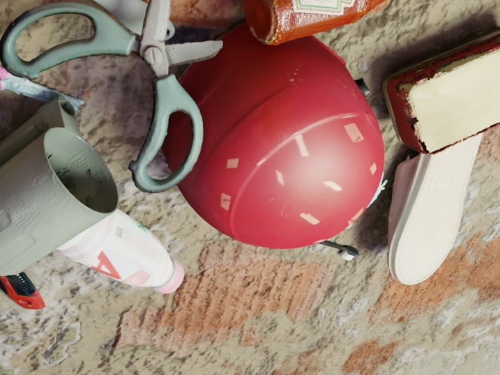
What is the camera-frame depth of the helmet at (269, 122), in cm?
60.4
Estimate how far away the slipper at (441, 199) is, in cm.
82.1
